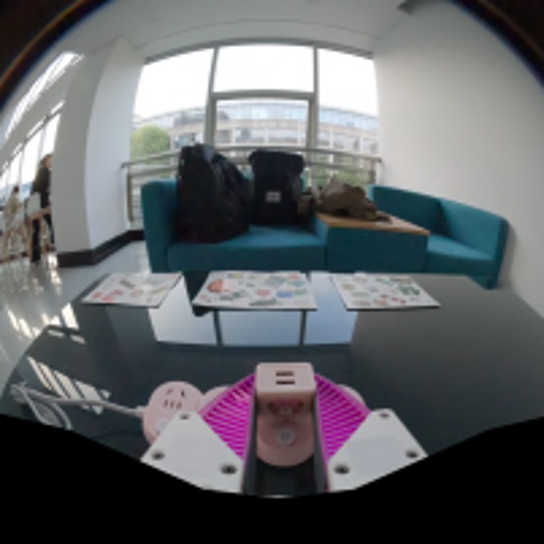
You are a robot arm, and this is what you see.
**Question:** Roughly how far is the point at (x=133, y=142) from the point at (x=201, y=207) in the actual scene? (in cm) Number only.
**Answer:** 283.9

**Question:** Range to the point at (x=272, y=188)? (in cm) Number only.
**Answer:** 118.9

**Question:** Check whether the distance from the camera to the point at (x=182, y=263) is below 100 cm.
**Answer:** yep

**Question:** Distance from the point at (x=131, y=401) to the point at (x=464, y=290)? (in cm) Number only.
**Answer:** 69.8

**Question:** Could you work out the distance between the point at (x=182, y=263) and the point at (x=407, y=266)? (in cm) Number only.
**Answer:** 89.8

